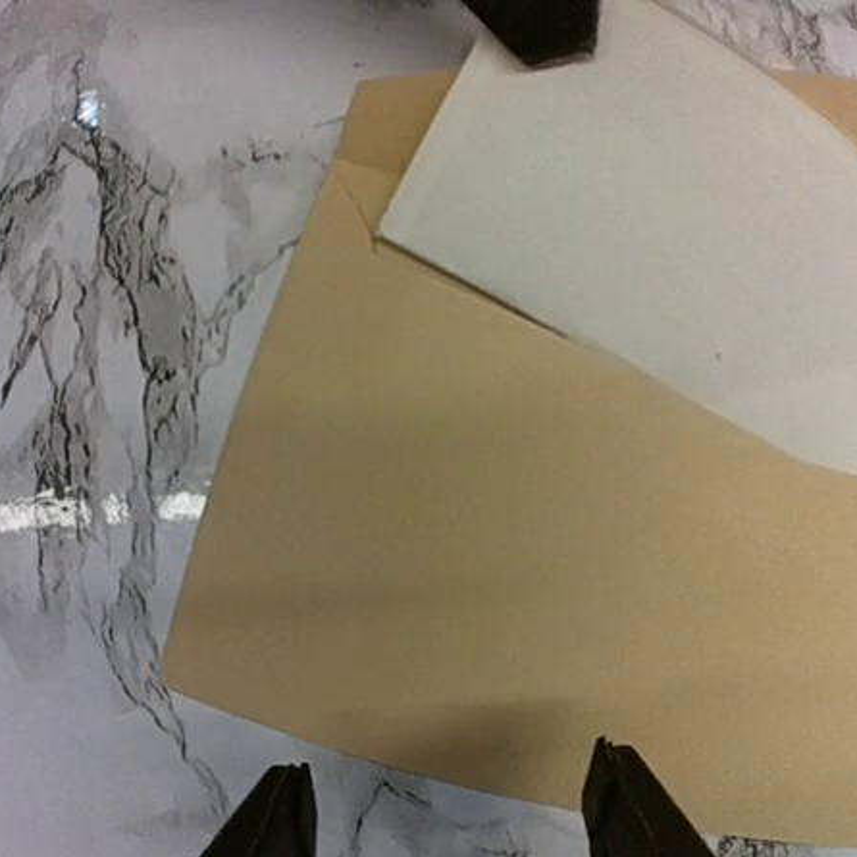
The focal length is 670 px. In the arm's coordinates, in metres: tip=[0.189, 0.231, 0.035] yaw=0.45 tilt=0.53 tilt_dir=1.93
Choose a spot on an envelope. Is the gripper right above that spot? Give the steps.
Envelope: at (486, 553)
Spot straight below the gripper: (428, 740)
Error right in the image ≈ 0.011 m
Error up in the image ≈ 0.037 m
Image right, in the arm's axes = (cos(yaw), sin(yaw)) = (cos(0.45), sin(0.45)) = (0.900, 0.435)
Image up, in the arm's axes = (-sin(yaw), cos(yaw)) = (-0.435, 0.900)
Move = error right × image right + error up × image up = 0.011 × (0.900, 0.435) + 0.037 × (-0.435, 0.900) = (-0.006, 0.038) m
New position = tip + move = (0.189, 0.231) + (-0.006, 0.038) = (0.183, 0.269) m
Distance to move = √((-0.006)² + 0.038²) = 0.038 m
Lined up (within 0.02 m)? 0.038 ≥ 0.02, so no
